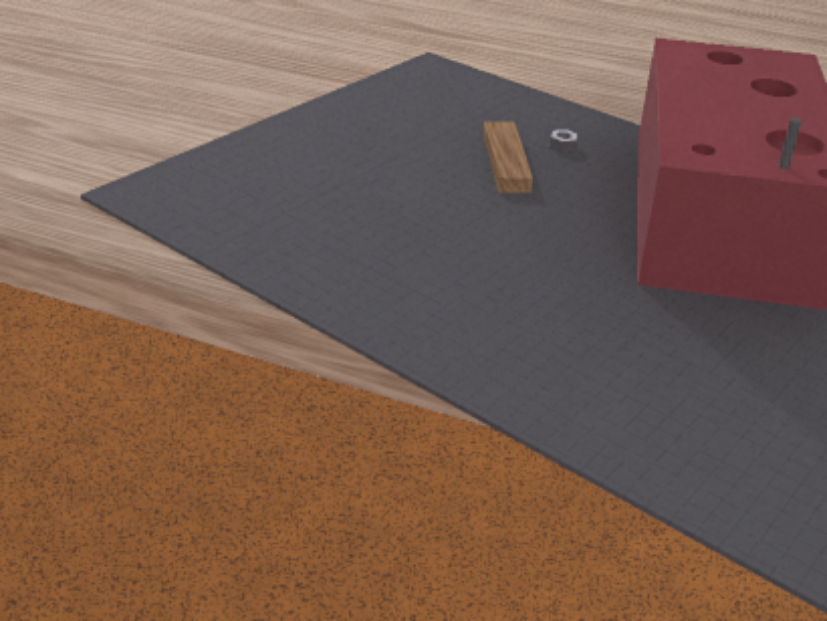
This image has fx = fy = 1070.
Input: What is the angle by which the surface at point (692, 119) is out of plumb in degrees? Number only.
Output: 90
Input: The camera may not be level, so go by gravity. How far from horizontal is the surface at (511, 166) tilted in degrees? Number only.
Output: 0
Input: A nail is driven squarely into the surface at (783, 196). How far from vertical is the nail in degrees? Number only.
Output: 90
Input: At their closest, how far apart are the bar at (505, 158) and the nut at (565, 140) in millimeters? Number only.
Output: 18
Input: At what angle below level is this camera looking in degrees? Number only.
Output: 35
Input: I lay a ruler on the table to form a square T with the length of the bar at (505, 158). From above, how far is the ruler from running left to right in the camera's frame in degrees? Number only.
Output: 5
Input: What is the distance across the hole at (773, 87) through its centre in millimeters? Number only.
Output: 21
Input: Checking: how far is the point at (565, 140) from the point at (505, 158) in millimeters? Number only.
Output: 43
